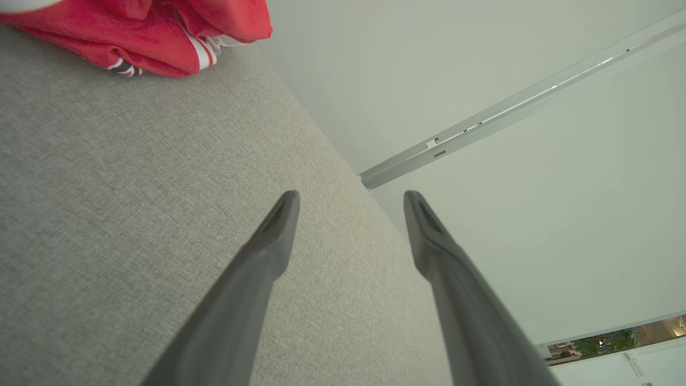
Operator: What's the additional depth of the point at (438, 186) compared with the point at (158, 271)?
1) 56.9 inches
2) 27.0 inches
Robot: 2
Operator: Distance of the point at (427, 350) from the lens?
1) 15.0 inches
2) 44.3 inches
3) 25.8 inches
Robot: 1
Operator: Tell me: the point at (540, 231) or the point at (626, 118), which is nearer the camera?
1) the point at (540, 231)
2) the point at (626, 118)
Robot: 2
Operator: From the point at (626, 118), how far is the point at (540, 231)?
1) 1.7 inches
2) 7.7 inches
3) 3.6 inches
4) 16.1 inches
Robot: 4
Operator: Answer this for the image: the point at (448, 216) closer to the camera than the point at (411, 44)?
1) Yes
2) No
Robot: 2
